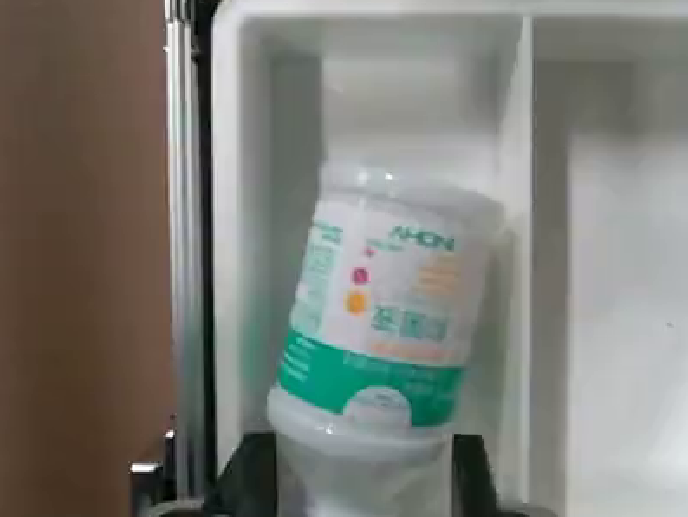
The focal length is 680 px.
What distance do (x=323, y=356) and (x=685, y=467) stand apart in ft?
0.385

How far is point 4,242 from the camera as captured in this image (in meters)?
0.277

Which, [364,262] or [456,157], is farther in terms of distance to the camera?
[456,157]

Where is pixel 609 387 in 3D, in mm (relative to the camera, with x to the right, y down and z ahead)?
(75, 37, 186)

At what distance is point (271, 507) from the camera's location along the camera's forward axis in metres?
0.146

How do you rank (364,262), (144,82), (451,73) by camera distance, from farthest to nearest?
(144,82) > (451,73) > (364,262)

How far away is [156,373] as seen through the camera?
0.905 ft

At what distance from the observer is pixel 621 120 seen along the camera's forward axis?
18.1 cm

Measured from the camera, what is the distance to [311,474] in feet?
0.492

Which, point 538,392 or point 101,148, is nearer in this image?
point 538,392

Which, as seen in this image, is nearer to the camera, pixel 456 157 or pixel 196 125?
pixel 196 125

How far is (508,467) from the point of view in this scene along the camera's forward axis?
170 millimetres

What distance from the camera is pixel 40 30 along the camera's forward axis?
271mm

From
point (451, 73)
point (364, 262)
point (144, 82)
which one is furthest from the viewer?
point (144, 82)

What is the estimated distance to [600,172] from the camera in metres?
0.182

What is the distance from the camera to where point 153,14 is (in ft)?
0.877

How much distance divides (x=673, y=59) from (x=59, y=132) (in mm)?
223

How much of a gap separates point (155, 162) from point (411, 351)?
165 mm

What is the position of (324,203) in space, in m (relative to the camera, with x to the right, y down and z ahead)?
(-0.004, -0.012, 0.149)

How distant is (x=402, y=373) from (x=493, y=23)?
0.083m

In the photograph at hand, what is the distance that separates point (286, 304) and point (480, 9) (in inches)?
3.41

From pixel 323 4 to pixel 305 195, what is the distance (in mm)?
50

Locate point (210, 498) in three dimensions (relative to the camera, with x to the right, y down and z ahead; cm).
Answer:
(-2.3, 4.3, 12.2)
